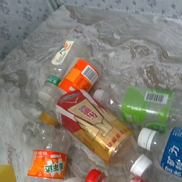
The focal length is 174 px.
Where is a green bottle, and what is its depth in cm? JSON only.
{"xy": [146, 108], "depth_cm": 26.4}
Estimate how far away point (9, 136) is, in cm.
39.1
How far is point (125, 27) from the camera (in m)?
0.478
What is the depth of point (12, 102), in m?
0.452
